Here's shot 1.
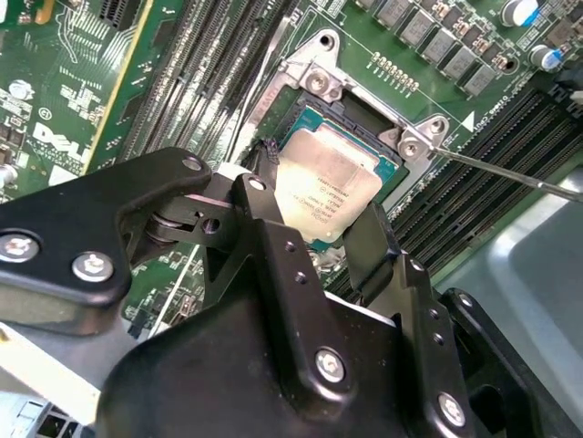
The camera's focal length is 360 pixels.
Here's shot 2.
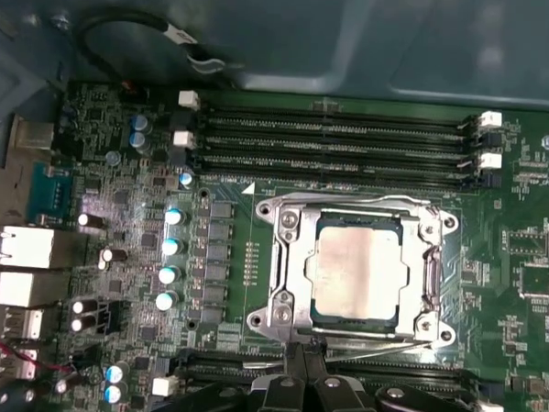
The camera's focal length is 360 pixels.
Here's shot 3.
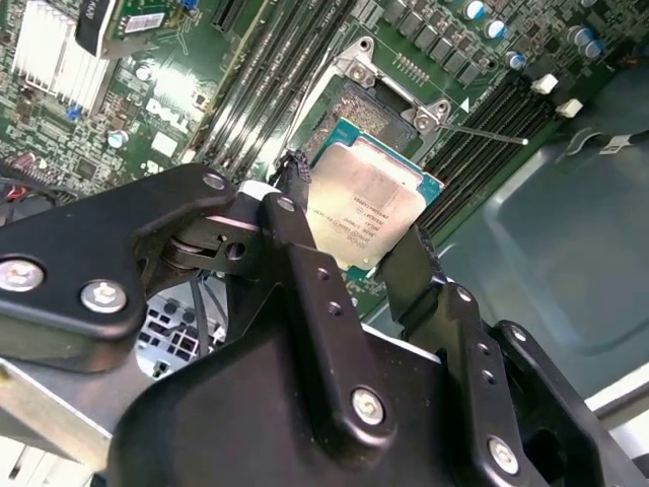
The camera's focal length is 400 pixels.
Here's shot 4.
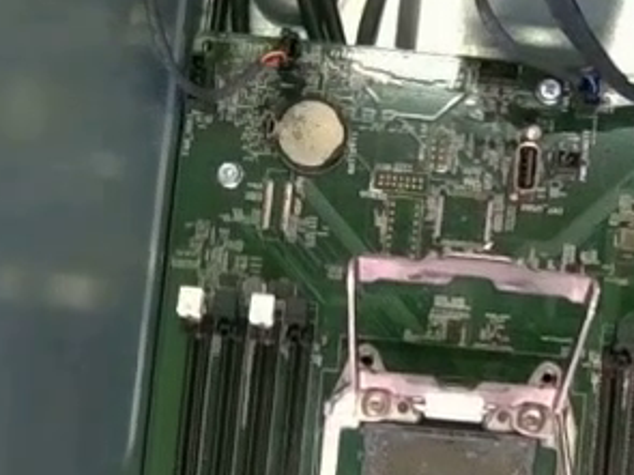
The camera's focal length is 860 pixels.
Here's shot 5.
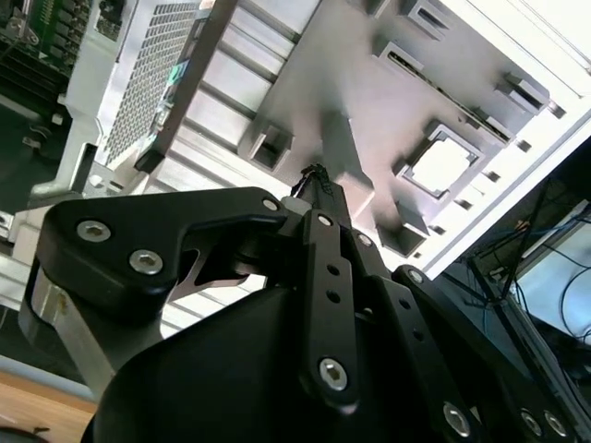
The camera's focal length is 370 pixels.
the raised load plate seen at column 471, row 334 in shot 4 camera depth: 25.4 cm
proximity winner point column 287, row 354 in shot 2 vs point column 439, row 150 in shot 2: point column 287, row 354 in shot 2
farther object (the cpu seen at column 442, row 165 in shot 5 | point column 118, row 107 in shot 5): the cpu seen at column 442, row 165 in shot 5
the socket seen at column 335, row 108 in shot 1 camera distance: 14.3 cm
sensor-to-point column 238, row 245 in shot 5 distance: 11.4 cm
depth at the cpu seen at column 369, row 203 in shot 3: 14.9 cm
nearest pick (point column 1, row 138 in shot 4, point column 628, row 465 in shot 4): point column 1, row 138 in shot 4
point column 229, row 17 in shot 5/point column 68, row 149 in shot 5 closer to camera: point column 68, row 149 in shot 5
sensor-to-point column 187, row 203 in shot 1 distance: 10.2 cm
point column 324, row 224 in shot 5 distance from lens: 12.3 cm
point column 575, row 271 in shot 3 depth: 17.7 cm
